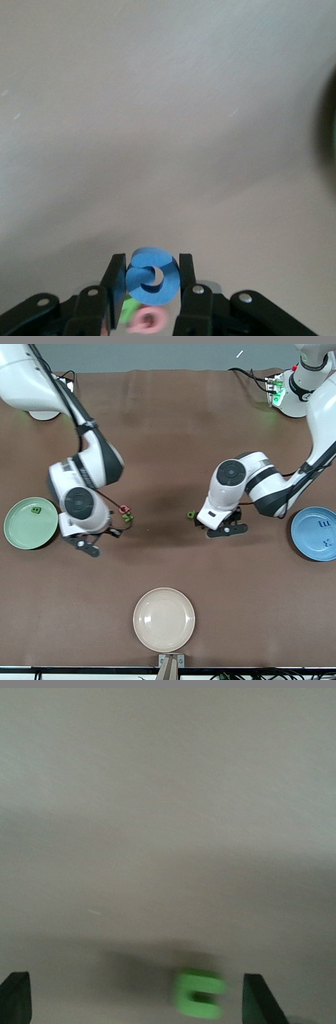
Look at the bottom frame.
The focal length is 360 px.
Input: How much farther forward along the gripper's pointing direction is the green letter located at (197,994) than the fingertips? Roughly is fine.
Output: About 31 millimetres
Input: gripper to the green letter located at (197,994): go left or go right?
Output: Right
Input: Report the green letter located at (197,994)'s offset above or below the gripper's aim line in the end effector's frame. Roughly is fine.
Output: Down 16 millimetres
